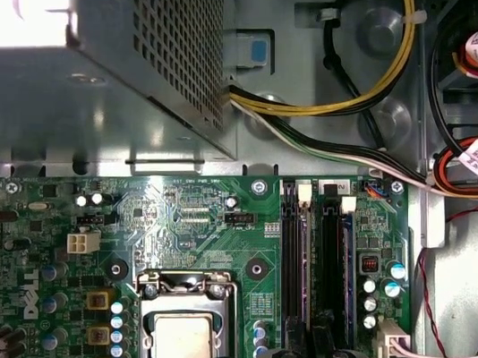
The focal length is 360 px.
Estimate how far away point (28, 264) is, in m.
0.188
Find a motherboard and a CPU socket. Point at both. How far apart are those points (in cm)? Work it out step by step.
Motherboard: pixel (138, 278), depth ≈ 18.4 cm
CPU socket: pixel (188, 307), depth ≈ 18.2 cm
Difference across the image ≈ 3.0 cm
Depth difference = 18.4 - 18.2 = 0.2 cm
Straight-line distance = √(difference across the image² + depth difference²) = √(3.0² + 0.2²) = 3.0 cm
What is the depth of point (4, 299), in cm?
18.8
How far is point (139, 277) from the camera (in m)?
0.184
